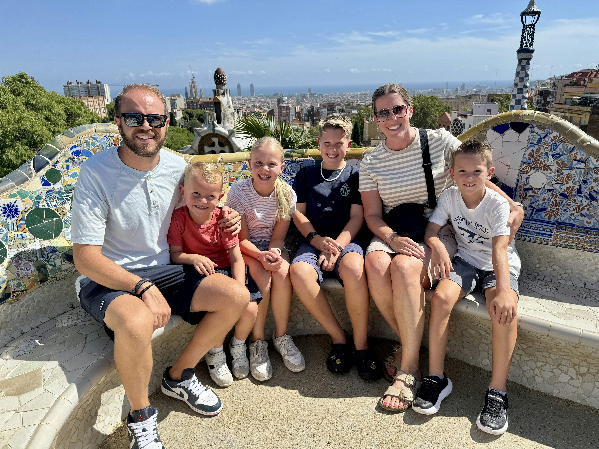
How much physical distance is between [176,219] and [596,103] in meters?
35.0

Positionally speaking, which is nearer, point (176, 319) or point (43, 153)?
point (176, 319)

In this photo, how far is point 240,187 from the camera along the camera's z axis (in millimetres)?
2742

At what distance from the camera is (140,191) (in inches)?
87.2

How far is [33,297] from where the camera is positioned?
8.31ft

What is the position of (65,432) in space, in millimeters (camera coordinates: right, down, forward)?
(-1121, 997, 1802)

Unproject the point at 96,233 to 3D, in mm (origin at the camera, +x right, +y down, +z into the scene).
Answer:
(-1088, 49, 2016)

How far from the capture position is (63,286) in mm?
2699

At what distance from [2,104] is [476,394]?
20668mm

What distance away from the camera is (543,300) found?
2.48 metres

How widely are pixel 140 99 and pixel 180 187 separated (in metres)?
0.57

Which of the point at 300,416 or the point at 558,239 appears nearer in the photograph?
the point at 300,416

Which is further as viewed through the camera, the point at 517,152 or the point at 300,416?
the point at 517,152

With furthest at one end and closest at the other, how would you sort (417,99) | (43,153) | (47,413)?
(417,99) → (43,153) → (47,413)

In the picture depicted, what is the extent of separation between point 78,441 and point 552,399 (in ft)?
8.80

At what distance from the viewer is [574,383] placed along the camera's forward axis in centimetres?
225

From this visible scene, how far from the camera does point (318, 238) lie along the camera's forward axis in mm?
2678

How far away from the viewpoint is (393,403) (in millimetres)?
2139

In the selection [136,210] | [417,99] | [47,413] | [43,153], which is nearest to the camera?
[47,413]

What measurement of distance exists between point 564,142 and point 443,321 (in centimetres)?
166

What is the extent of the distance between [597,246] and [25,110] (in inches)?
817

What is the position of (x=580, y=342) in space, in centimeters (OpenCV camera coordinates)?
(155, 65, 207)

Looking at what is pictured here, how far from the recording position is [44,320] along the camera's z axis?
8.32 ft
